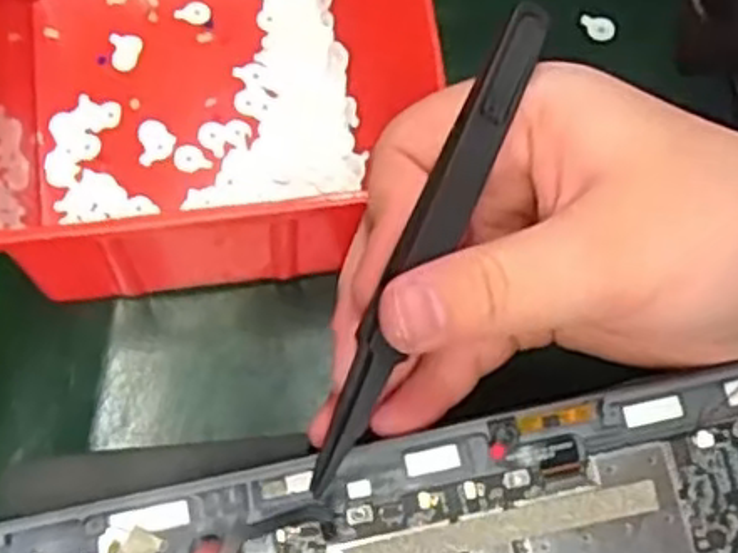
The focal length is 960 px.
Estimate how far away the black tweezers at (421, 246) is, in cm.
20.8
